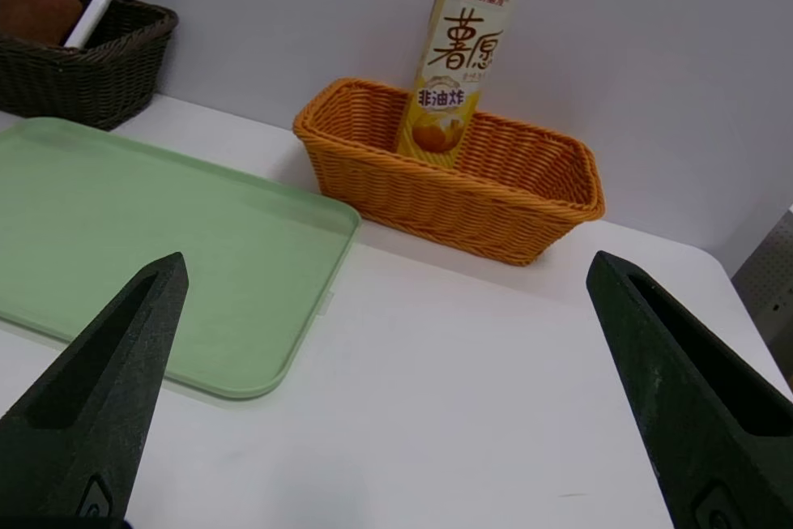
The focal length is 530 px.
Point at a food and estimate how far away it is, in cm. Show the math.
Location: (438, 125)
Edges: (419, 64), (481, 83)
Size in the image = sqrt((481 - 419)**2 + (83 - 64)**2) = 65 px
Real size ~ 5.7 cm
Distance from the camera = focal length * real size / size in the image = 530 * 5.7 / 65 = 46.5 cm
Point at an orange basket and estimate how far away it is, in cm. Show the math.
Location: (496, 206)
Edges: (294, 131), (600, 216)
Size in the image = sqrt((600 - 294)**2 + (216 - 131)**2) = 318 px
Real size ~ 27.6 cm
Distance from the camera = focal length * real size / size in the image = 530 * 27.6 / 318 = 46.0 cm
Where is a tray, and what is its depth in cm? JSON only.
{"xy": [17, 226], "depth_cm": 44.0}
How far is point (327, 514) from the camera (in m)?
0.293
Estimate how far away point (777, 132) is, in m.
0.532
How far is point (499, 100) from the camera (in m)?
0.591
